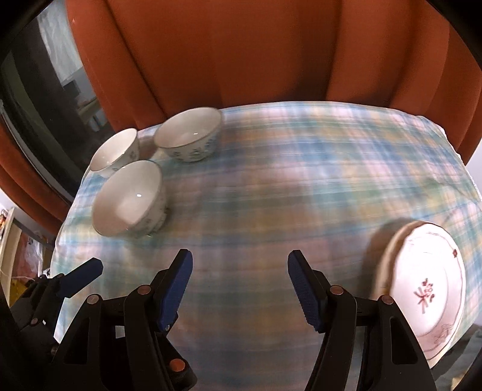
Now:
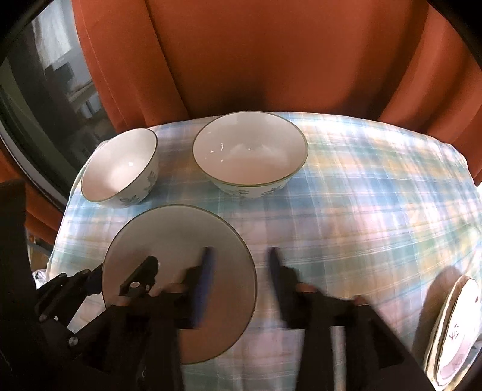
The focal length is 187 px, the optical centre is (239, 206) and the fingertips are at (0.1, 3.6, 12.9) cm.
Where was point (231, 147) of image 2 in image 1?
[181, 134]
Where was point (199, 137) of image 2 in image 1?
[159, 130]
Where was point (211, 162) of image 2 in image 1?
[166, 143]
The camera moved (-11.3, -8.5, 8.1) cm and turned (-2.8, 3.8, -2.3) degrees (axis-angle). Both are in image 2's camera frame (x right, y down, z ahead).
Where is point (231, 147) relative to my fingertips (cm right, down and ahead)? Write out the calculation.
Match in image 1: (181, 134)
Lens distortion: too large to triangulate
Depth ~ 23.3 cm
Right of the camera ~ -1.0 cm
Down from the camera ~ -7.6 cm
Offset = (right, down, depth) - fingertips = (-1.0, -7.6, 23.3) - (0.1, 3.6, 12.9) = (-1.1, -11.2, 10.4) cm
Between the fingers? no
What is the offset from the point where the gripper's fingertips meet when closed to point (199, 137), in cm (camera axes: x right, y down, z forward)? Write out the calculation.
Match in image 1: (159, 130)
Lens distortion: too large to triangulate
Depth ~ 20.1 cm
Right of the camera ~ -4.6 cm
Down from the camera ~ -7.9 cm
Offset = (right, down, depth) - fingertips = (-4.6, -7.9, 20.1) - (0.1, 3.6, 12.9) = (-4.7, -11.5, 7.2) cm
Between the fingers? no
